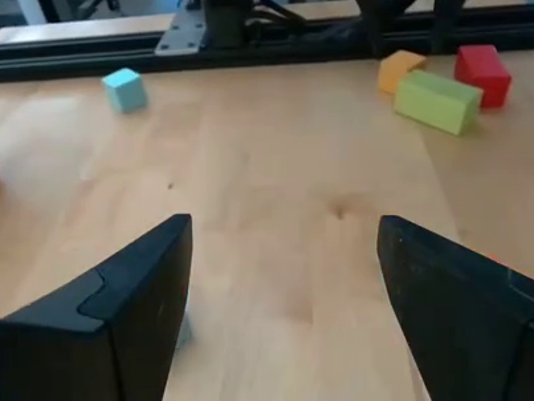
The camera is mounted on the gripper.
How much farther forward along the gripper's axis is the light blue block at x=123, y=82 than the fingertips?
It's 12.6 in.
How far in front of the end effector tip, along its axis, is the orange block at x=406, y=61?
Close to 11.8 in.
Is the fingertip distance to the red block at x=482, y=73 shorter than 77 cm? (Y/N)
Y
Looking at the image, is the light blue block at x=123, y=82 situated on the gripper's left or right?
Looks like left.
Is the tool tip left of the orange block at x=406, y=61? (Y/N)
Y
